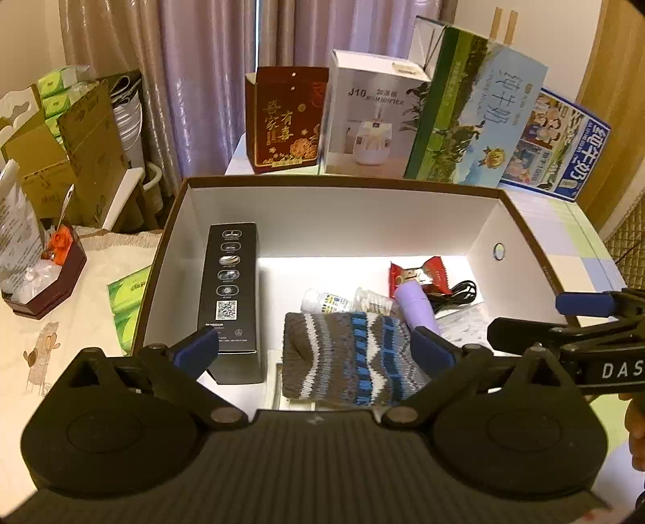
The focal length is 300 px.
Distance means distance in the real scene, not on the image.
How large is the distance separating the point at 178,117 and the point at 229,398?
1.384 meters

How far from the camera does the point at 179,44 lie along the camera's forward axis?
0.960 m

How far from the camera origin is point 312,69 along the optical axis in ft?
1.154

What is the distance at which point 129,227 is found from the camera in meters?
1.043

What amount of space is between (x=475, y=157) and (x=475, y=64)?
17.1cm

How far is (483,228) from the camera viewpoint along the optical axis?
1.077ft

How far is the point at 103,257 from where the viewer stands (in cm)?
65.6

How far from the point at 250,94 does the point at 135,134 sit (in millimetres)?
990

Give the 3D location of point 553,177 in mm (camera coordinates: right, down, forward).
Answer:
(523, -171, 490)

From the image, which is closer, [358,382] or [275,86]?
[358,382]

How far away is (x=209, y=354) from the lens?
0.120 meters

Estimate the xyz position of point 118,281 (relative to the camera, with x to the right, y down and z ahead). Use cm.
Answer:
(-39.4, 5.3, 50.7)

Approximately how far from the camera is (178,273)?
0.229 meters

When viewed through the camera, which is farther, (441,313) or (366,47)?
(366,47)

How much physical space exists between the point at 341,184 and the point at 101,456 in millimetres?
266

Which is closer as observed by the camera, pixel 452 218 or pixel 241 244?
pixel 241 244

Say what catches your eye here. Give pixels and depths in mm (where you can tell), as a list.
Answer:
- small tray [44, 278]
- red sweet wrapper [419, 276]
- dark red box [284, 121]: 401 mm
- grey-and-blue knitted sock [351, 359]: 216 mm
- tall black carton [234, 298]: 218 mm
- black cable [456, 294]

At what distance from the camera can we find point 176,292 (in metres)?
0.222
